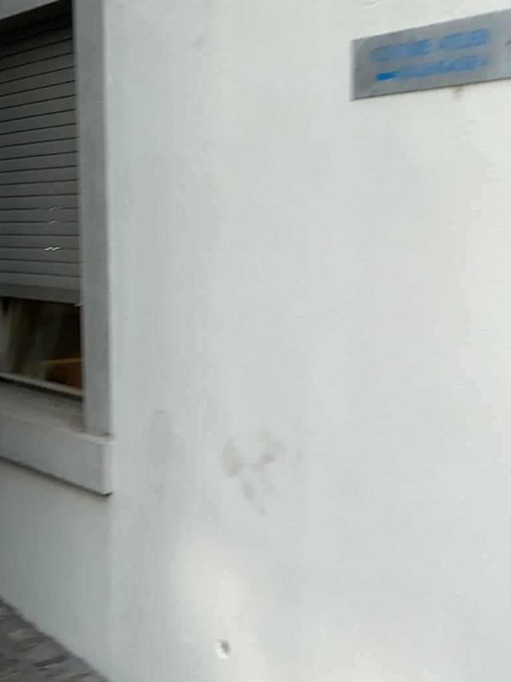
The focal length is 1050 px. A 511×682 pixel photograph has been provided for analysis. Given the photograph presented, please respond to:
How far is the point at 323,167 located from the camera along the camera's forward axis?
80.2 inches

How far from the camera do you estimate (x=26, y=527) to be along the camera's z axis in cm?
322

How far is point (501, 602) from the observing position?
5.73ft

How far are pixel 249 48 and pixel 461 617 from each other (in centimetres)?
122

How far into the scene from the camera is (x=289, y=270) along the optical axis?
2.15 metres

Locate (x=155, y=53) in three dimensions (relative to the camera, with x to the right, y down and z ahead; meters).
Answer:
(-0.24, -0.68, 2.49)

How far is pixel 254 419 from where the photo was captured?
89.6 inches

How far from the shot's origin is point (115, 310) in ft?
8.79

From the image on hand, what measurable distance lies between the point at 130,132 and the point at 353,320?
908 millimetres

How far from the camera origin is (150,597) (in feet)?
8.78

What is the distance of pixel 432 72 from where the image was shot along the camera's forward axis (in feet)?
5.85

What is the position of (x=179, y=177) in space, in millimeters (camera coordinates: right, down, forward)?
(-174, -379, 2441)

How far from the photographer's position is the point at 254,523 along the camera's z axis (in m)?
2.31

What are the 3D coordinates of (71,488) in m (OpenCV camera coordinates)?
(-0.51, 0.41, 2.95)
